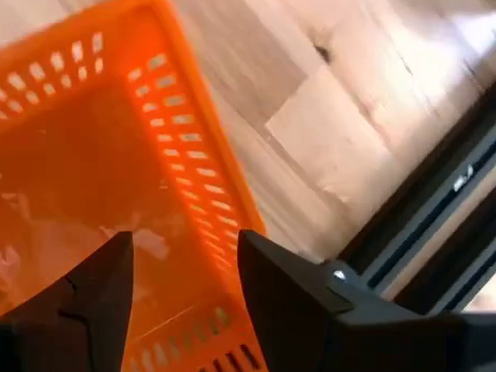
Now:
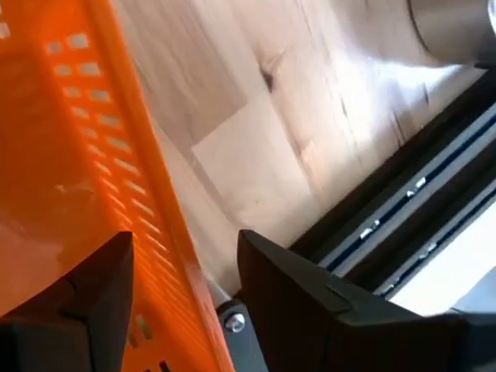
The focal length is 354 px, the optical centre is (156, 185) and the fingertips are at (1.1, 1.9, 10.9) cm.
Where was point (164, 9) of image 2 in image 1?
[222, 11]
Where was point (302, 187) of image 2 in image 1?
[379, 148]
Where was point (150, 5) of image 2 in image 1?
[210, 10]
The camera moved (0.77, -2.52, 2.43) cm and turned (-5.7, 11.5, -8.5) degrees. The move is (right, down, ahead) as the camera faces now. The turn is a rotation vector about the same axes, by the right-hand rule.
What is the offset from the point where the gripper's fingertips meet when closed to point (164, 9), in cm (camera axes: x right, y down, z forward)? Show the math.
Match in image 1: (222, 11)
Lens distortion: small
Without the rotation = (222, 11) rotated by (5.7, -11.5, 8.5) degrees = (180, -23)
Disparity in y = -23 - 9 = -32 px
Pixels from centre = -23 - 185 = -208 px
Depth = (focal length * move down - pixels from centre * move ahead) / disparity = (354 * (-2.52) - (-208) * 2.43) / (-32) = (-892.08 - (-505.44)) / (-32) = -386.64 / (-32) = 12.1 cm
Right of the camera = (x - centre x) * depth / focal length = (164 - 156) * 12.1 / 354 = 0.3 cm
Down from the camera = (y - centre y) * depth / focal length = (9 - 185) * 12.1 / 354 = -6.0 cm
From the fingertips = (right, down, depth) - fingertips = (0.3, -6.0, 12.1) - (1.1, 1.9, 10.9) = (-0.8, -7.9, 1.2) cm
Is that point where the fingertips would close? no
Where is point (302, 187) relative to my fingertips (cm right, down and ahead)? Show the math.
Match in image 1: (379, 148)
Lens distortion: small
Without the rotation = (379, 148) rotated by (5.7, -11.5, 8.5) degrees = (297, 143)
Disparity in y = 143 - 187 = -44 px
Pixels from centre = 143 - 185 = -42 px
Depth = (focal length * move down - pixels from centre * move ahead) / disparity = (354 * (-2.52) - (-42) * 2.43) / (-44) = (-892.08 - (-102.06)) / (-44) = -790.02 / (-44) = 18.0 cm
Right of the camera = (x - centre x) * depth / focal length = (302 - 156) * 18.0 / 354 = 7.4 cm
Down from the camera = (y - centre y) * depth / focal length = (187 - 185) * 18.0 / 354 = 0.1 cm
From the fingertips = (right, down, depth) - fingertips = (7.4, 0.1, 18.0) - (1.1, 1.9, 10.9) = (6.3, -1.8, 7.1) cm
Is that point where the fingertips would close? no
